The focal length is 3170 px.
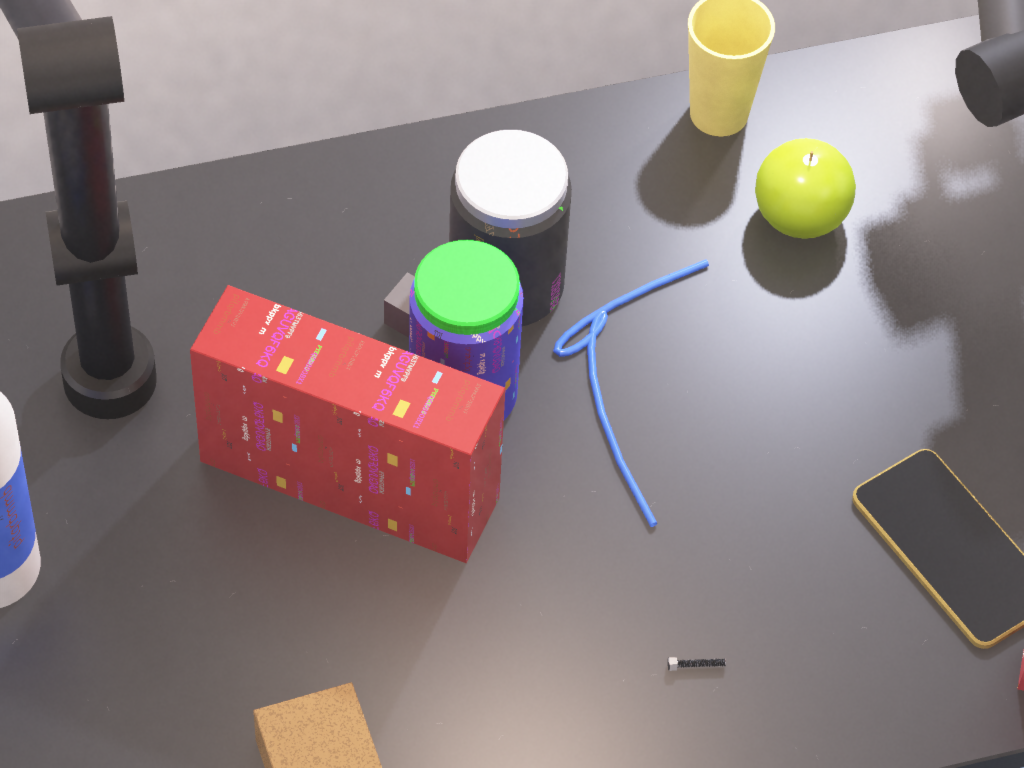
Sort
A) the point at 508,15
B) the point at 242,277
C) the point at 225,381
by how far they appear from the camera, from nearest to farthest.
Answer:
the point at 225,381, the point at 242,277, the point at 508,15

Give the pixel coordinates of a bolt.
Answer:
(694,663)

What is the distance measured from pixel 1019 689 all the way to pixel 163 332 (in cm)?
69.5

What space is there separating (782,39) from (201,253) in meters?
0.84

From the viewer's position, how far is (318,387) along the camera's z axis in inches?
87.08

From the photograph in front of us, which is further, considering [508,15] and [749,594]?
[508,15]

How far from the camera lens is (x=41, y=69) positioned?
189.3 cm

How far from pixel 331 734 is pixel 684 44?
1.08 m

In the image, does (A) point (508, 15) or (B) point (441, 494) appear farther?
(A) point (508, 15)

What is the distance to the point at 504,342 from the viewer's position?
2281mm

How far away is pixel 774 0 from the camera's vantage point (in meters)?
3.03

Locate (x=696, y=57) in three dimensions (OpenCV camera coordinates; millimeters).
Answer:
(143, -253, 2461)

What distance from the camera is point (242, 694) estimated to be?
2245 millimetres

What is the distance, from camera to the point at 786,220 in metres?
2.44

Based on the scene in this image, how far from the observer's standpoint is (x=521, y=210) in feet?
7.58

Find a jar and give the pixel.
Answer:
(516,210)

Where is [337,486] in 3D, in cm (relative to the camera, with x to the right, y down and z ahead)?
(-12.6, 7.4, 229.6)

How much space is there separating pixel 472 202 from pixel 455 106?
2.411 feet

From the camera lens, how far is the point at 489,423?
220.8cm
